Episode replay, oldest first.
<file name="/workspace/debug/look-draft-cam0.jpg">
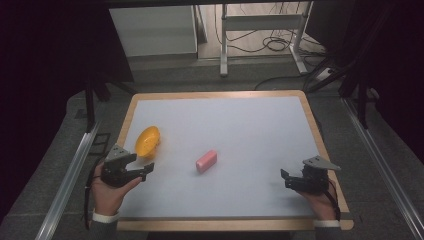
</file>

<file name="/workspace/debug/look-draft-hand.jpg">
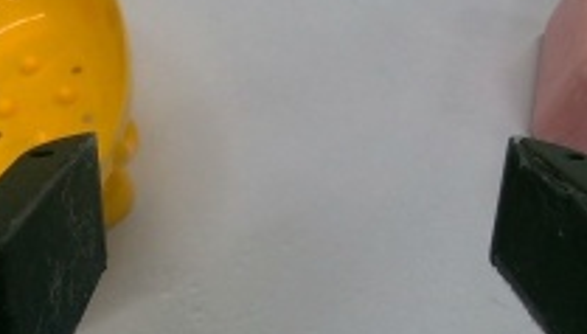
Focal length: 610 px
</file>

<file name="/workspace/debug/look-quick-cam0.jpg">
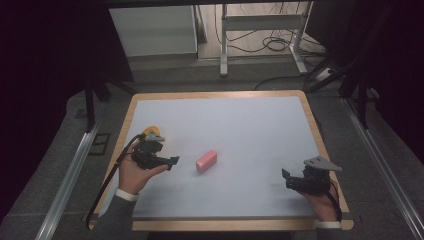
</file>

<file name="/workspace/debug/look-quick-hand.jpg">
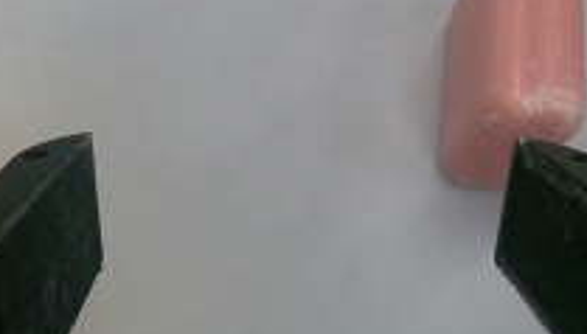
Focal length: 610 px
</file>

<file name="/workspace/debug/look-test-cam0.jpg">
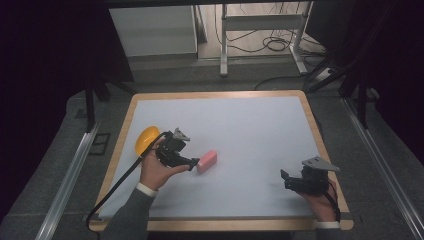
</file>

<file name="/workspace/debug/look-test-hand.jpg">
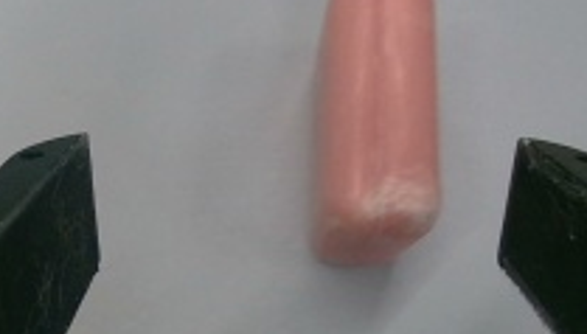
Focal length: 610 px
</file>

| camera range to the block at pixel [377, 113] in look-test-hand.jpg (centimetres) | 15.7 |
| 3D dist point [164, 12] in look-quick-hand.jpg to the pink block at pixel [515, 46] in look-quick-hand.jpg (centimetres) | 13.2 |
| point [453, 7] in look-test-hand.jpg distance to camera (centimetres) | 23.1 |
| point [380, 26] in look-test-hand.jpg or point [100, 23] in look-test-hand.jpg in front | point [380, 26] in look-test-hand.jpg |
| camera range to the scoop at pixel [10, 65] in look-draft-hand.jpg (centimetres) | 22.2 |
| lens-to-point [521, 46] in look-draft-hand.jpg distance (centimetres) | 29.2 |
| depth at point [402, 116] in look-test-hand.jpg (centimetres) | 15.6 |
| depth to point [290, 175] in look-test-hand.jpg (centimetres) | 20.7 |
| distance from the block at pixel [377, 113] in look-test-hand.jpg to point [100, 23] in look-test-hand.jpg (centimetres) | 12.0 |
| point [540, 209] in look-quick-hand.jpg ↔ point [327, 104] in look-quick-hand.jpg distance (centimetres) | 13.7 |
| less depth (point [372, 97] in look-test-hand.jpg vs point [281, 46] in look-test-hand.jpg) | point [372, 97] in look-test-hand.jpg |
